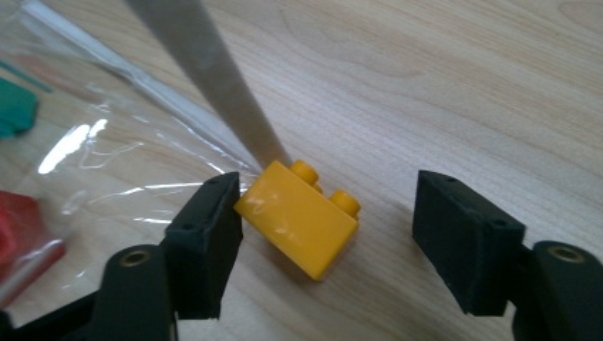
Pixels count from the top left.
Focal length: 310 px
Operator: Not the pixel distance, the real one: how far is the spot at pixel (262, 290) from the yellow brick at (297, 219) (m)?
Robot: I get 0.041 m.
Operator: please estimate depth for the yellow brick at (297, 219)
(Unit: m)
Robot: Maybe 0.086 m.
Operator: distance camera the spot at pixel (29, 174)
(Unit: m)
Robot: Looks like 0.142 m.
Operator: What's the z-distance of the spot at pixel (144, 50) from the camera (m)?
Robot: Around 0.159 m.
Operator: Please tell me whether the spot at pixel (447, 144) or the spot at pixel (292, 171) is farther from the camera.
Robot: The spot at pixel (447, 144).
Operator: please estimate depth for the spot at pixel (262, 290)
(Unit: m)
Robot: I'd say 0.110 m.
